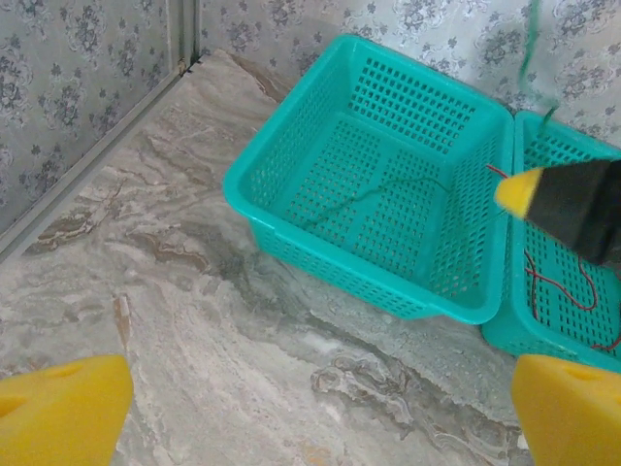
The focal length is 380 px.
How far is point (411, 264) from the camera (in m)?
0.456
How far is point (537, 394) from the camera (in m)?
0.084
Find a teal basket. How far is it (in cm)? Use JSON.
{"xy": [375, 130], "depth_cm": 57.7}
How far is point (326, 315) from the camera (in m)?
0.397
